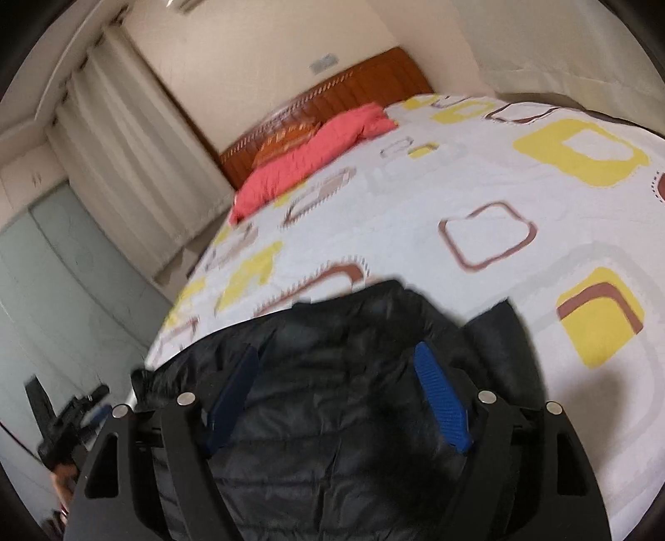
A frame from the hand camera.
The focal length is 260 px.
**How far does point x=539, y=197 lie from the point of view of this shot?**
Looks like 9.5 inches.

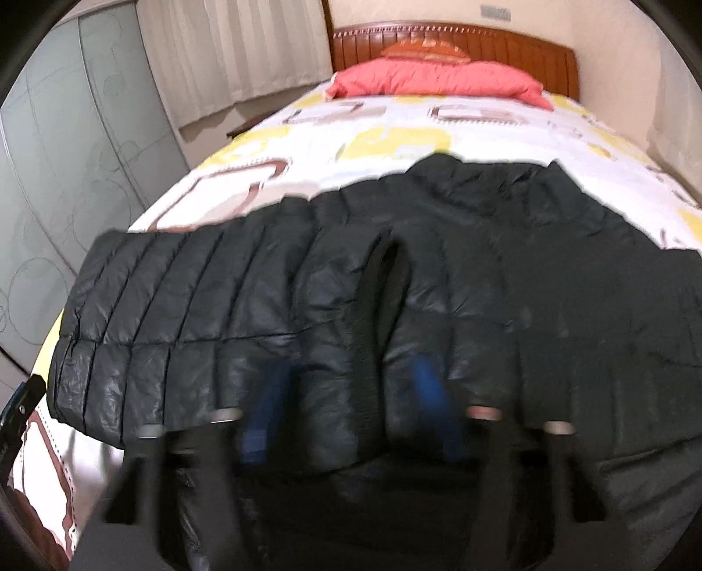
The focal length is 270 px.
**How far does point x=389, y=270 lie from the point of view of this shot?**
Looks like 6.6 inches.

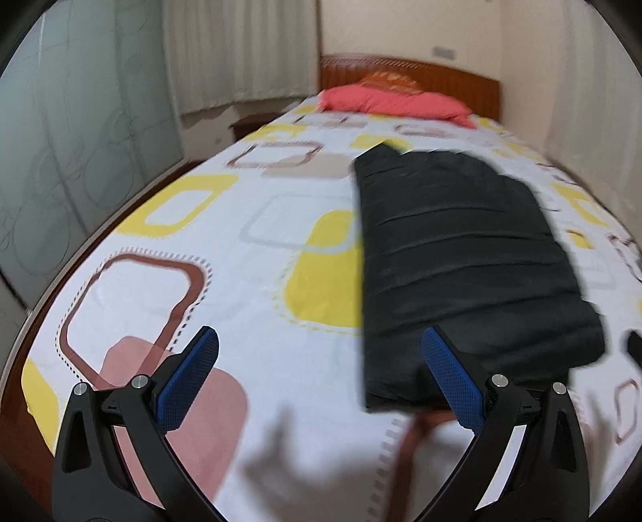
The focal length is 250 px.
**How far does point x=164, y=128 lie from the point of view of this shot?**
Looks like 67.0 inches.

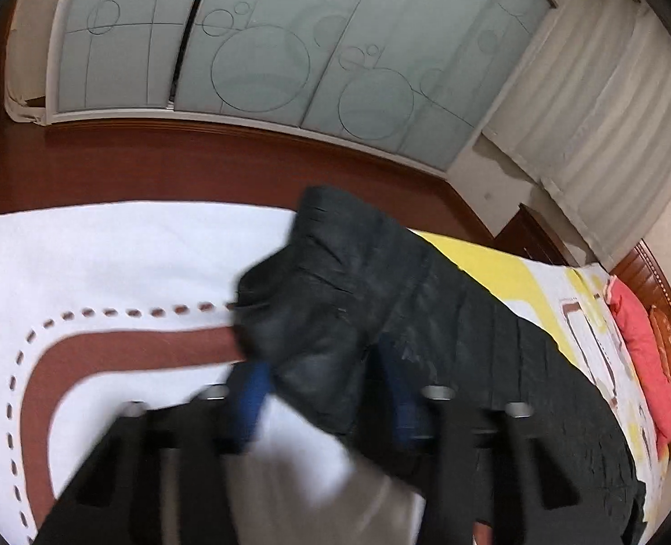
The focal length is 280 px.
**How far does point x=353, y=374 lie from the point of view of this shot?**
Looks like 4.3 inches.

